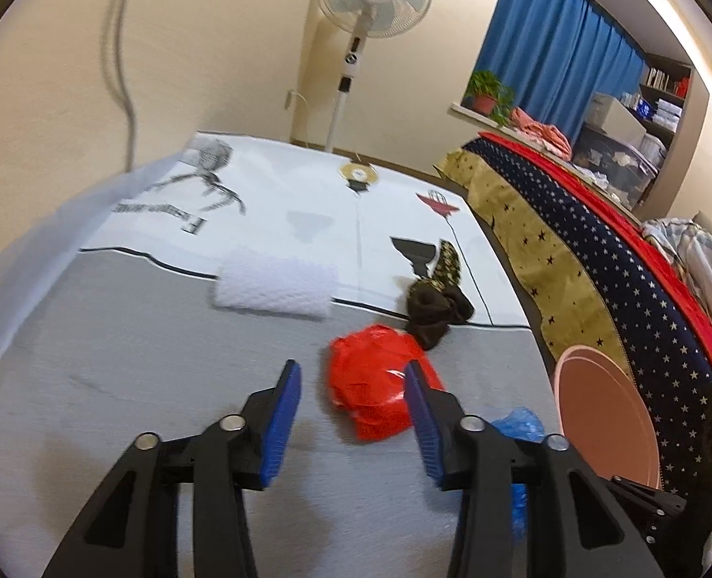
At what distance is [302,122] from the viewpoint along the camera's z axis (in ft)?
4.292

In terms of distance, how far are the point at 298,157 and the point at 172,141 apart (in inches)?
7.99

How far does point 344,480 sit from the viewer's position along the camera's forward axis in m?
0.139

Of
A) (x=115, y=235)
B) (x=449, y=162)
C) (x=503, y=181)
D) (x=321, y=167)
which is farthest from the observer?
(x=449, y=162)

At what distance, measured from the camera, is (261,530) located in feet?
0.348

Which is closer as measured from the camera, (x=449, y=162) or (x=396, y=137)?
(x=449, y=162)

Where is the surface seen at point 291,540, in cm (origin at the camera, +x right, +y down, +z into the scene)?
(-3.2, 12.5, 10.6)

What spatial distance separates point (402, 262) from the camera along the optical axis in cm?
30.8

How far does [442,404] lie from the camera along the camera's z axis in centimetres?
8.8

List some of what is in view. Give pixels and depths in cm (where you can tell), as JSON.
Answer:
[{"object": "dark bundled sock", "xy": [435, 301], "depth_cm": 21.8}, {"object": "white foam net", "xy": [276, 291]}, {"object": "blue bag", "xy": [518, 423], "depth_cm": 15.9}, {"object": "standing fan", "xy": [367, 6]}, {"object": "crumpled red plastic bag", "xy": [378, 388], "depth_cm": 16.4}, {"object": "starred cover", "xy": [595, 247], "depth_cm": 39.9}]

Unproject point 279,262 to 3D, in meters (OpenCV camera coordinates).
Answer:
(-0.062, -0.022, 0.235)

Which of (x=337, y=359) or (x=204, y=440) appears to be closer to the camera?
(x=204, y=440)

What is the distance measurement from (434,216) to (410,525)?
381 millimetres

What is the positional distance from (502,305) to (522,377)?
0.092 meters

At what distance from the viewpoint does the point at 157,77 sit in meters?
0.233

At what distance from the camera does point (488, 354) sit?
0.239 metres

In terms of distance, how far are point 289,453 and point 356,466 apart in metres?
0.038

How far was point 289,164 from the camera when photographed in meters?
0.415
